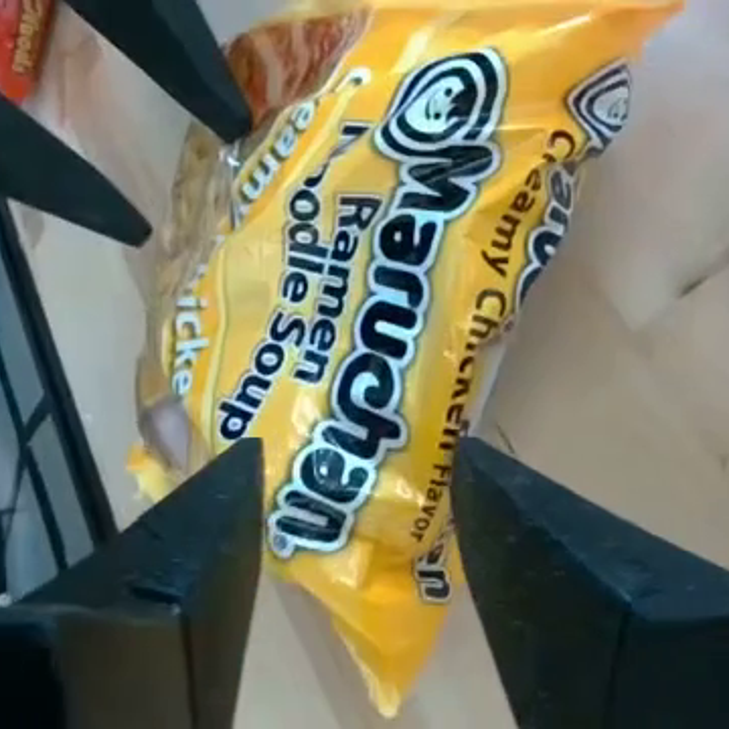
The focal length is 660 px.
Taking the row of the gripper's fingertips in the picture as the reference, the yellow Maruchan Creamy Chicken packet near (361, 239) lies above it.
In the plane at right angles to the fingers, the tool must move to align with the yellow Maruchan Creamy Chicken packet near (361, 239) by 0.0 in to the left and 1.4 in up.
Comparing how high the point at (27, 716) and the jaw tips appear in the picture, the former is lower.
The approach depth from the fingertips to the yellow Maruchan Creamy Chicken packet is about 0.7 in.
